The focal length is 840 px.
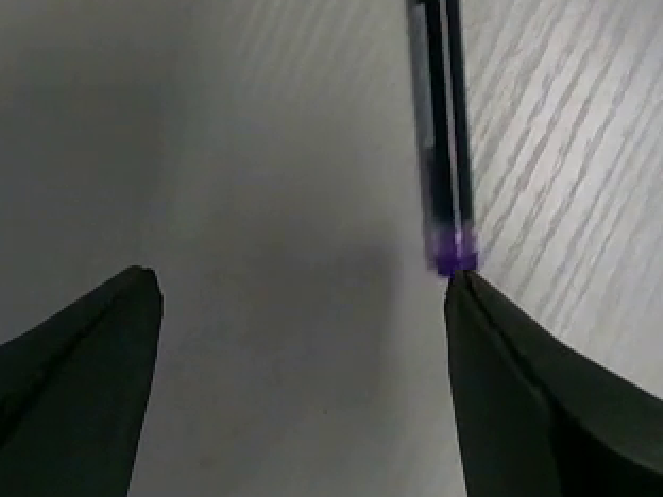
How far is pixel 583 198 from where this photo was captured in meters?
0.184

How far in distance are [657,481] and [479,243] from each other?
5.06 inches

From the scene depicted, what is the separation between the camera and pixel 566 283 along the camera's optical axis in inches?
7.37

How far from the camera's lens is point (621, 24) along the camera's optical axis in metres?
0.177

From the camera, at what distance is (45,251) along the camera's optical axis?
0.614 ft

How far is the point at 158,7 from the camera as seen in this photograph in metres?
0.177

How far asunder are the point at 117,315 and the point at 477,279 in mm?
58

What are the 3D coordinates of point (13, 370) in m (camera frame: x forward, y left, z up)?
(0.097, 0.037, -0.014)

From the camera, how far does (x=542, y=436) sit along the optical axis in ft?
0.277

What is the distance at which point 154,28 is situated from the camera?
7.00 inches

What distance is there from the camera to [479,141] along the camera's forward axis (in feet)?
0.595

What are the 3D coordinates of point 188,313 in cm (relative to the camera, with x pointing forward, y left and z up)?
(18.9, 3.2, -1.4)

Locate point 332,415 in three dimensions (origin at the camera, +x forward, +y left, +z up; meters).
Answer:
(0.193, 0.000, -0.038)

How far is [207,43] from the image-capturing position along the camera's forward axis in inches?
7.02

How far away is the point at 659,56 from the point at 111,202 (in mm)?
125

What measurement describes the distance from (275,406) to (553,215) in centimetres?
7.6

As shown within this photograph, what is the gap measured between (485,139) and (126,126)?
7.9 centimetres

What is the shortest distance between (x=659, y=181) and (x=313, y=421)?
9.5 cm
